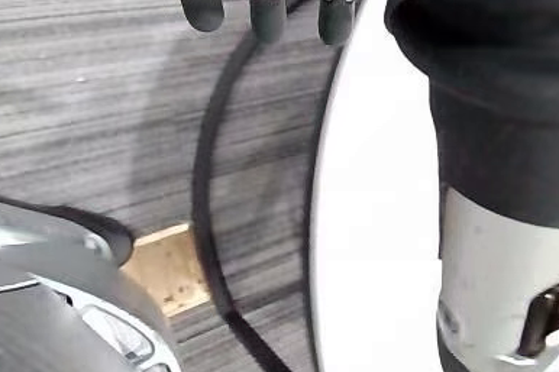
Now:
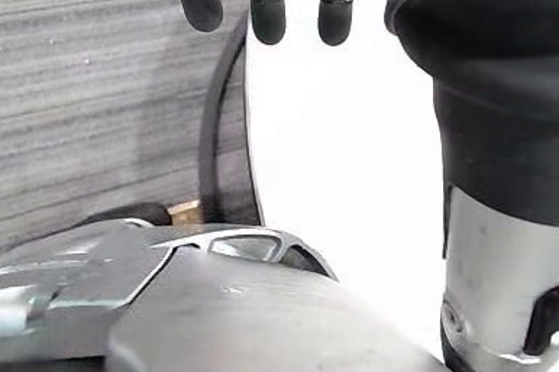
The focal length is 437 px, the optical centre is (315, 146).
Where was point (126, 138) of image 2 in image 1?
[120, 161]
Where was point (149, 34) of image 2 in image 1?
[148, 53]
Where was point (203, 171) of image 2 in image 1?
[196, 194]
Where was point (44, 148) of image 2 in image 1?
[35, 171]
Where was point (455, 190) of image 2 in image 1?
on the gripper
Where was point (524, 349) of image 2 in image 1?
on the gripper
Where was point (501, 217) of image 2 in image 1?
on the gripper
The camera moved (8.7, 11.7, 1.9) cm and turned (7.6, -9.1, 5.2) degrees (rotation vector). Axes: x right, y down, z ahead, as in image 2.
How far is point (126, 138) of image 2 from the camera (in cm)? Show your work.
In image 1: (120, 161)
Lens distortion: small
Without the rotation = (120, 161) rotated by (-7.6, 9.1, -5.2) degrees = (201, 231)
Parallax in y = 231 - 138 = 93 px
Pixels from centre = 231 - 146 = 85 px
Depth = (focal length * move down - pixels from centre * move ahead) / parallax = (437 * 11.7 - 85 * 1.9) / 93 = (5112.9 - 161.5) / 93 = 4951.4 / 93 = 53.2 cm
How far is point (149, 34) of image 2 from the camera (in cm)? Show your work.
In image 1: (148, 53)
Lens distortion: small
Without the rotation = (148, 53) rotated by (-7.6, 9.1, -5.2) degrees = (221, 127)
Parallax in y = 127 - 34 = 93 px
Pixels from centre = 127 - 146 = -19 px
Depth = (focal length * move down - pixels from centre * move ahead) / parallax = (437 * 11.7 - (-19) * 1.9) / 93 = (5112.9 - (-36.1)) / 93 = 5149 / 93 = 55.4 cm
